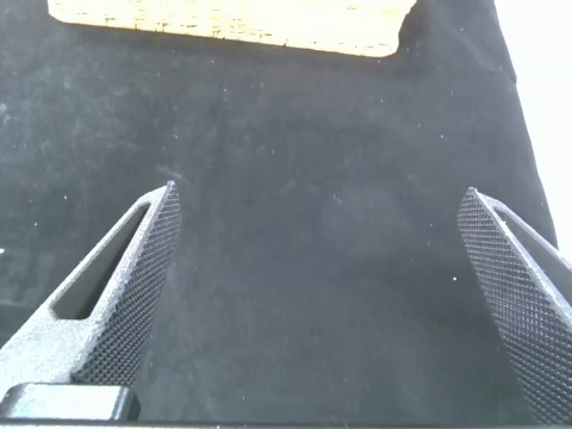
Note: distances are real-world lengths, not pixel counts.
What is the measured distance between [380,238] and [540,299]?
0.253 meters

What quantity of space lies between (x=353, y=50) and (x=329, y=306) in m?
0.291

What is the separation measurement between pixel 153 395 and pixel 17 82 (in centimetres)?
33.7

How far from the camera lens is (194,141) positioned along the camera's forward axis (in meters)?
0.375

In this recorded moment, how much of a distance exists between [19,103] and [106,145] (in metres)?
0.105

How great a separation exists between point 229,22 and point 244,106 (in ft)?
0.327

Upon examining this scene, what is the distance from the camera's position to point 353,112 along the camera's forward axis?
402mm

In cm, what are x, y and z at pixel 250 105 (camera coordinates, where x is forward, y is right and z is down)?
(39.8, -3.6, -11.2)

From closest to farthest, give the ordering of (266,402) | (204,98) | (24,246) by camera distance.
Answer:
(266,402), (24,246), (204,98)

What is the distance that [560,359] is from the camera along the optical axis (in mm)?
81

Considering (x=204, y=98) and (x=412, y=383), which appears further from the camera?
(x=204, y=98)

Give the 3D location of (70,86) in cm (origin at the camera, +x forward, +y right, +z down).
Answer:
(39.5, -21.9, -13.0)

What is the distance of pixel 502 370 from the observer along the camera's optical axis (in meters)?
0.296

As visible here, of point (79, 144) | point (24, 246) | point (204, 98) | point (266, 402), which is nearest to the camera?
point (266, 402)

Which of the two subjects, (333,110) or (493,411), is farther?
(333,110)

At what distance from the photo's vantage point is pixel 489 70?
44.2 centimetres

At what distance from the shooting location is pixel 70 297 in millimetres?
86

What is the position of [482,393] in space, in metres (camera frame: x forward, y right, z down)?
(0.288, 0.149, 0.136)

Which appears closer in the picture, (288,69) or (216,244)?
(216,244)

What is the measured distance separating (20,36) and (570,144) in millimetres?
599

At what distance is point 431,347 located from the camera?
0.990 ft

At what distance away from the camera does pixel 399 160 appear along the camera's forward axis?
38.0cm

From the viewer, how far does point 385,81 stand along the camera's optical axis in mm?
425
